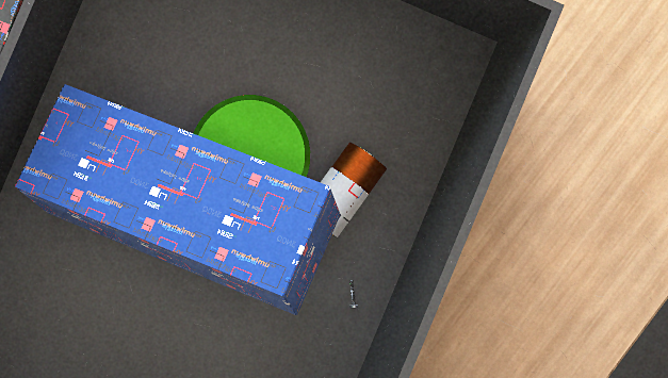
From where the picture was taken, the battery located at (352, 181) is about 0.949 meters away.
The depth at pixel (312, 163) is 0.980 meters.
Pixel (247, 226) lies at a distance from the battery located at (352, 181) of about 0.123 meters.
Between pixel (503, 256) and pixel (247, 226), the one lying at greater depth is pixel (503, 256).
